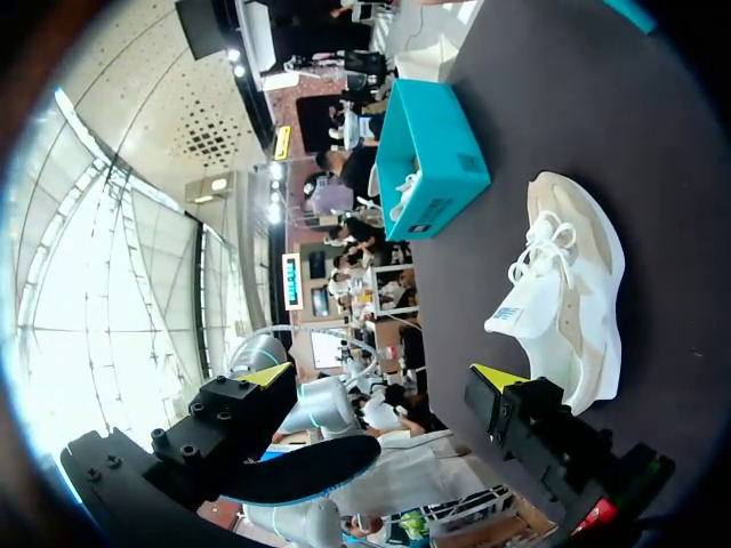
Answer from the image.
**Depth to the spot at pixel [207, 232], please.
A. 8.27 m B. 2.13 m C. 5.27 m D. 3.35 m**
C

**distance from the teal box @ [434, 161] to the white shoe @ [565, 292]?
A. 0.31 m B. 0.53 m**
A

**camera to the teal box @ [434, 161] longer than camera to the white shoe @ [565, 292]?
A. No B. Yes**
B

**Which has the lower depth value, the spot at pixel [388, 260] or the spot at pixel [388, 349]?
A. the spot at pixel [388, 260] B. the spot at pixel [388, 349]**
B

